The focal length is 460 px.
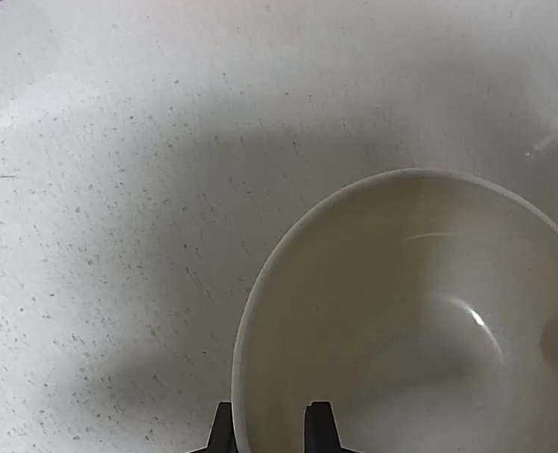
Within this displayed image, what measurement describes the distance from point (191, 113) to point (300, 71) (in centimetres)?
5.8

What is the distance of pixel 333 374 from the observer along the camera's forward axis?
0.140m

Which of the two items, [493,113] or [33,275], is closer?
[33,275]

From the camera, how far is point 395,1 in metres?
0.256

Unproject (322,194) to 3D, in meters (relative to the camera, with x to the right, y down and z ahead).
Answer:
(0.017, -0.013, 0.180)

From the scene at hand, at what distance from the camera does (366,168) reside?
0.623 feet

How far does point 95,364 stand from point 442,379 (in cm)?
11.8

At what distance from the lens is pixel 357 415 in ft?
0.453

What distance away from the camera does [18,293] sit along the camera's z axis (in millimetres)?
144

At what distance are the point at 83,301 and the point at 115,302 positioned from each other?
12 millimetres

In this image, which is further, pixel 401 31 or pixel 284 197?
pixel 401 31

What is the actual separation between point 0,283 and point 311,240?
0.113m

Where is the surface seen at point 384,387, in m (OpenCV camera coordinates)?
(0.035, 0.053, 0.142)

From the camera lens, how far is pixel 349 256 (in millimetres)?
138

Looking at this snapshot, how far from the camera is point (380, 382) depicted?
143mm

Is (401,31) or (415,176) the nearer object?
(415,176)

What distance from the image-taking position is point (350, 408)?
5.46 inches

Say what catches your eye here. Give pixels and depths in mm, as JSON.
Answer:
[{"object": "large cream bowl", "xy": [436, 346], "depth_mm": 149}]
